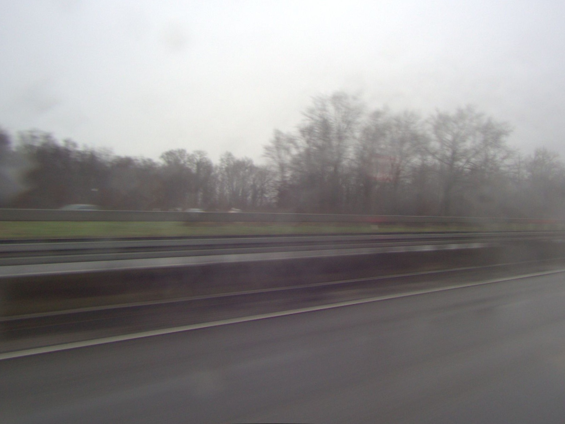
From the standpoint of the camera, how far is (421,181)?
9.53 meters

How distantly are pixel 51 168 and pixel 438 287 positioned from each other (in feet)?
24.7

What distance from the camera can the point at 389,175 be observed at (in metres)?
9.67

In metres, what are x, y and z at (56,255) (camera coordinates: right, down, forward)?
(-3.56, 0.66, 5.39)

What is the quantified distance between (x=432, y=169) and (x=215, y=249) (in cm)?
613

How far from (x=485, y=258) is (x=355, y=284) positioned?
16.8 ft

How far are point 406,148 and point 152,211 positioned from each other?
6782mm

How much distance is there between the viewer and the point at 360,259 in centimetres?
945

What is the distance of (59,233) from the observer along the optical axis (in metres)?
5.55

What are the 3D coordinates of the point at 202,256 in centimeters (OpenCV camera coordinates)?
(-161, 85, 695)

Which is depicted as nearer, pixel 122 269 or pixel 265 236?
pixel 122 269

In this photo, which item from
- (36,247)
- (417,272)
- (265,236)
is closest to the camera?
(36,247)

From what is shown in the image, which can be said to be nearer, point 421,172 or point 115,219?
point 115,219

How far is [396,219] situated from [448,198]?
49102 millimetres

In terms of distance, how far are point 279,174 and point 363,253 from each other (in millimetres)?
48821

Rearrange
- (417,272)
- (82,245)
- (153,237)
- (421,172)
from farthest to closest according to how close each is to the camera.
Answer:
(421,172) > (417,272) > (153,237) > (82,245)

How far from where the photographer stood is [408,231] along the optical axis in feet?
36.5

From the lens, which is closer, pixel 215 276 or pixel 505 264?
pixel 215 276

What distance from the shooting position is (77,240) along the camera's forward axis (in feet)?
20.1

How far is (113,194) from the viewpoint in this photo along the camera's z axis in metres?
6.01

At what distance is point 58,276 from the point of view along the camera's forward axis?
5374mm

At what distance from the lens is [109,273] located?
5.93 m

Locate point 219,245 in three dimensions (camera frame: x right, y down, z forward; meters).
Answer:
(-1.27, 0.65, 6.94)
